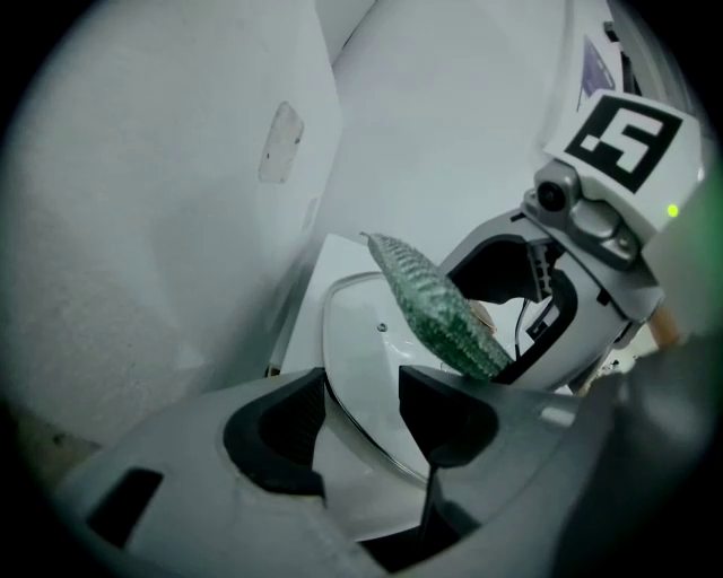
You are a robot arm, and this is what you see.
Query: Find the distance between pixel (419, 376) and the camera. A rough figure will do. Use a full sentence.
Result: The distance between the camera and pixel (419, 376) comes out to 3 inches.
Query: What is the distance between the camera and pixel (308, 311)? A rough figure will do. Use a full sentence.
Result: The z-distance from the camera to pixel (308, 311) is 7 inches.
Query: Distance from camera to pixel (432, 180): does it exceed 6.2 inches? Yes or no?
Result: Yes.
